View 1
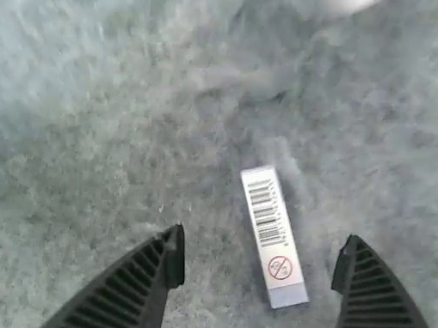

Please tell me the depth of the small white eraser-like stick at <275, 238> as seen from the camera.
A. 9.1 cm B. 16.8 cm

B. 16.8 cm

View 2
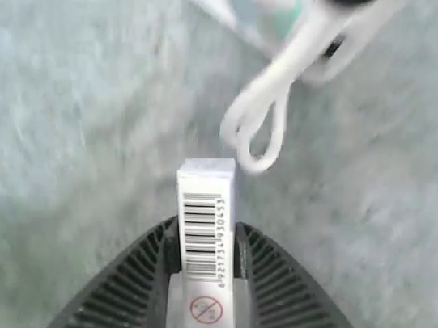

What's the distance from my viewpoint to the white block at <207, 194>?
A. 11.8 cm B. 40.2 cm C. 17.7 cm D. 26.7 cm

A. 11.8 cm

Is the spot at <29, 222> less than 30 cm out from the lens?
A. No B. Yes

B. Yes

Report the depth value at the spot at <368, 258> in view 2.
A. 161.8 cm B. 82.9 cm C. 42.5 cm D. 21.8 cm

D. 21.8 cm

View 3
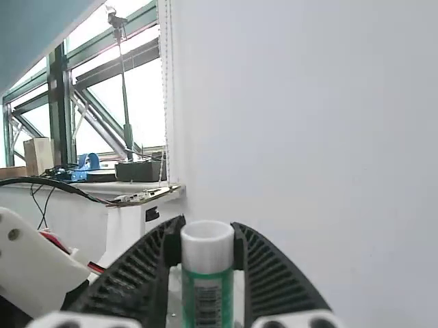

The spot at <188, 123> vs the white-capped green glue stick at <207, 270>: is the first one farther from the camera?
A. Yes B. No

A. Yes

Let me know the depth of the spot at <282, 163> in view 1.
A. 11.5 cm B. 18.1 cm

B. 18.1 cm

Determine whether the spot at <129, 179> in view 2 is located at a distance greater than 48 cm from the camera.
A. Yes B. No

B. No

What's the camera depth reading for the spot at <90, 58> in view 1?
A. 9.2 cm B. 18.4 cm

B. 18.4 cm

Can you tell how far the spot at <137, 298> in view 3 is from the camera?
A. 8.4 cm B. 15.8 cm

A. 8.4 cm

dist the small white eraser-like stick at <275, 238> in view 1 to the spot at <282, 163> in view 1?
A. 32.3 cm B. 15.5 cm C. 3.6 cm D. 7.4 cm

C. 3.6 cm

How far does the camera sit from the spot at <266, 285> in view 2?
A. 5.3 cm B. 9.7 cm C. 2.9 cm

B. 9.7 cm

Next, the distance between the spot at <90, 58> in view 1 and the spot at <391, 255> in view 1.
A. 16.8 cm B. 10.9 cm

A. 16.8 cm

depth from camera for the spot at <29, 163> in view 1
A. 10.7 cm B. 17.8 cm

B. 17.8 cm

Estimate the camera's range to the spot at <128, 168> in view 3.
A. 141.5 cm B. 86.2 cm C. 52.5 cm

B. 86.2 cm

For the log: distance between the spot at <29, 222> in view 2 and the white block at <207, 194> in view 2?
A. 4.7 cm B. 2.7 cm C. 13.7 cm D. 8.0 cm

C. 13.7 cm

